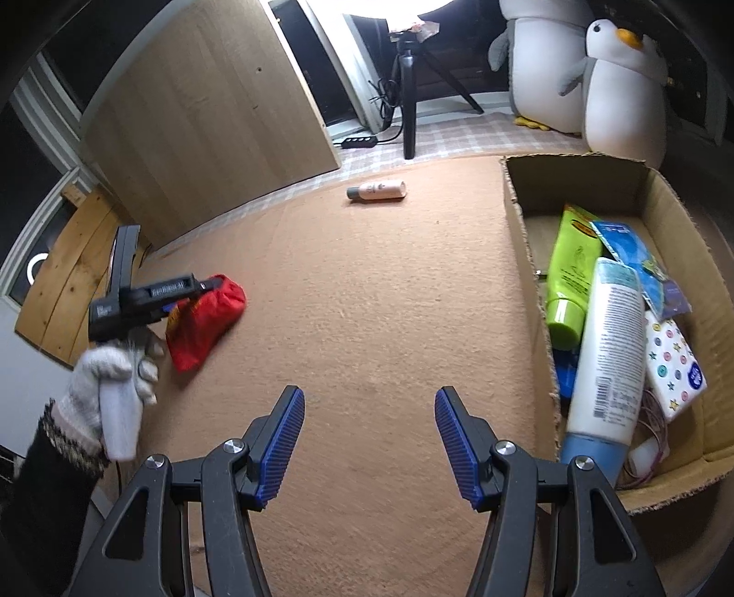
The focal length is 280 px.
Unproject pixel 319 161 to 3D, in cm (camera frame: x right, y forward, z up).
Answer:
(-7.7, 39.2, 24.6)

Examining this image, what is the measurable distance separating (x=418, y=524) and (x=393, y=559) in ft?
0.108

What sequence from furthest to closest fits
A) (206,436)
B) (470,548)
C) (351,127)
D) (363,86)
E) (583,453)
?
1. (351,127)
2. (363,86)
3. (206,436)
4. (470,548)
5. (583,453)

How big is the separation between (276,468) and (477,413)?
0.460 ft

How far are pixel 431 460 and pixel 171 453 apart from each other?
0.972ft

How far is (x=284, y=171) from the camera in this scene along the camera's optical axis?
41.2 centimetres

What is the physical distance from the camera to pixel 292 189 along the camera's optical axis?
41.8cm

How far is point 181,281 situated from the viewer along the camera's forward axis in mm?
243

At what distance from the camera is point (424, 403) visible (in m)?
0.191

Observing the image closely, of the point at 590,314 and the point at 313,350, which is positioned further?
the point at 313,350

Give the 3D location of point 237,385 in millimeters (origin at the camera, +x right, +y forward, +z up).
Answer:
(-133, 259, -68)

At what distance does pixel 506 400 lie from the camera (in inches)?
6.69

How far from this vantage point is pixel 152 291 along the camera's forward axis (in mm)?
218

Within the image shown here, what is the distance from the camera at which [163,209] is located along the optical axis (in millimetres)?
484

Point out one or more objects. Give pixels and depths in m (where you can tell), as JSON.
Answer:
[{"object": "open cardboard box", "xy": [519, 239]}, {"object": "wooden panel", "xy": [207, 120], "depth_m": 0.330}, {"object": "green tube", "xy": [570, 271], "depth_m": 0.164}, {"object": "patterned tissue pack", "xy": [674, 362]}, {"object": "black tripod", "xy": [408, 87], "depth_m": 0.288}, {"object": "large white bottle", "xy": [606, 350], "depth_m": 0.113}]

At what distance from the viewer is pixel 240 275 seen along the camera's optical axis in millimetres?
347

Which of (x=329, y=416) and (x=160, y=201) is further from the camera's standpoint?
(x=160, y=201)

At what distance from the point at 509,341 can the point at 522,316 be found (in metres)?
0.024
